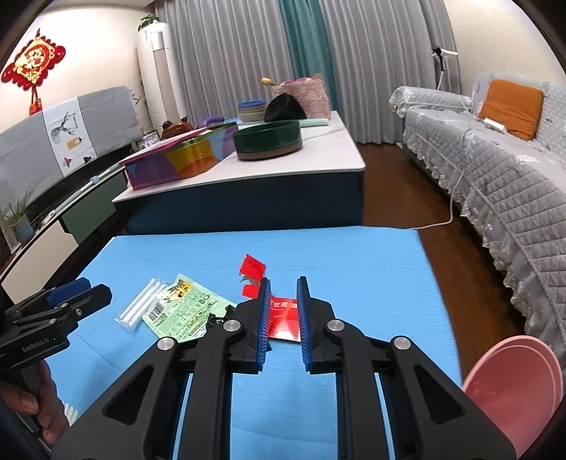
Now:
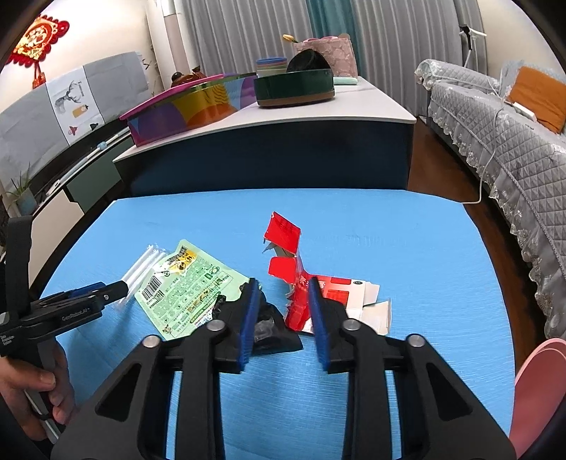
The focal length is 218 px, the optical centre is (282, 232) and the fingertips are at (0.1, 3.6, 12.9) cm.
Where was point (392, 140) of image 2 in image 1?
[347, 186]
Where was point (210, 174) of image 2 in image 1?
[198, 218]
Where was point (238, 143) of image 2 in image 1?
[220, 194]
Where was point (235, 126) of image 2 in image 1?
[218, 181]
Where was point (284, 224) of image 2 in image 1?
[253, 262]
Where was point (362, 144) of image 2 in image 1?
[322, 192]
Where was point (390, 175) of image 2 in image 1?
[346, 214]
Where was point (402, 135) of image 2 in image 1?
[355, 181]
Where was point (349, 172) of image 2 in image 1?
[312, 215]
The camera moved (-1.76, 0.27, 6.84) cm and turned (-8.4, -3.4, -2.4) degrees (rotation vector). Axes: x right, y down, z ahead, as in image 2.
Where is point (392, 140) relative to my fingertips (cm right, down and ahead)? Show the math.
In image 1: (347, 186)
Lens distortion: too large to triangulate
Depth by eye ~ 22.3 cm
Right of the camera ~ 13.3 cm
Down from the camera ~ -11.2 cm
Offset = (right, down, depth) - fingertips = (13.3, -11.2, 22.3) - (0.1, 3.6, 12.9) = (13.2, -14.8, 9.4) cm
Would the fingertips close on that exact spot? no
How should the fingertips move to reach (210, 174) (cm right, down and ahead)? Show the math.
In image 1: (198, 218)
Lens distortion: small
Corrected for the turn = (198, 218) rotated by (8.4, 3.4, 2.4) degrees = (212, 183)
Shift in y = 183 - 174 = 9 px, too small to triangulate
Depth by eye ~ 32.9 cm
Right of the camera ~ -11.7 cm
Down from the camera ~ -9.4 cm
Offset = (right, down, depth) - fingertips = (-11.7, -9.4, 32.9) - (0.1, 3.6, 12.9) = (-11.8, -13.0, 20.0) cm
Would the fingertips close on that exact spot? no
